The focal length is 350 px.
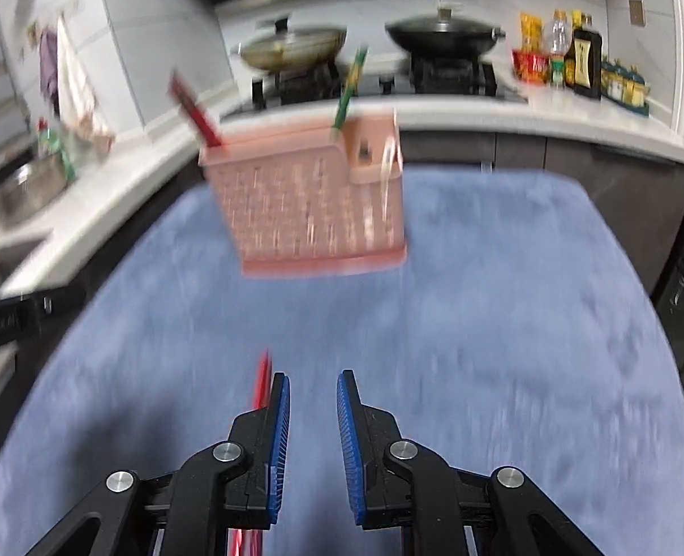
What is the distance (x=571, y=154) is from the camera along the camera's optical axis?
0.621 m

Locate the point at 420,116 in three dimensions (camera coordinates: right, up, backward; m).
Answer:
(0.161, 0.323, -0.639)

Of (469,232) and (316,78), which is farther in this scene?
(316,78)

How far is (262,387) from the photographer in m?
0.271

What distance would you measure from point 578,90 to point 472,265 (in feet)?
2.951

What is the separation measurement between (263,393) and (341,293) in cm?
12.6

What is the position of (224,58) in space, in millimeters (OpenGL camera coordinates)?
(-414, 830, -1070)

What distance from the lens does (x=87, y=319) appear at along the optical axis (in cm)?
37.2

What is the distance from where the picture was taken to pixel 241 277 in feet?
1.262

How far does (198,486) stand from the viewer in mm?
60

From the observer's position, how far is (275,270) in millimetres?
379

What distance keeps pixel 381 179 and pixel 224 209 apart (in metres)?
0.156

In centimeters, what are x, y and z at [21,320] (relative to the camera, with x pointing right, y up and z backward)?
(-13.4, -1.6, -10.1)

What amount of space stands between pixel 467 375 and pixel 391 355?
0.213ft

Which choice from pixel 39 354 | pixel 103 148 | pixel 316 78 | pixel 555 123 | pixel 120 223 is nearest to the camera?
pixel 39 354

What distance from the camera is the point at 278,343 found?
307 millimetres

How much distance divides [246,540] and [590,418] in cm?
26.7

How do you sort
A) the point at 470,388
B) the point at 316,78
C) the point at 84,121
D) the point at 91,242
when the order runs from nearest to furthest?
the point at 470,388 < the point at 91,242 < the point at 84,121 < the point at 316,78

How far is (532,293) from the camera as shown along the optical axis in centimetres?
30.9

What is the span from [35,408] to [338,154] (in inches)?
17.08

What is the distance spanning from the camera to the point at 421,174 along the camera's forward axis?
1.686 feet

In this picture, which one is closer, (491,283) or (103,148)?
(491,283)

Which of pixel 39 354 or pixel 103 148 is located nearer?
pixel 39 354
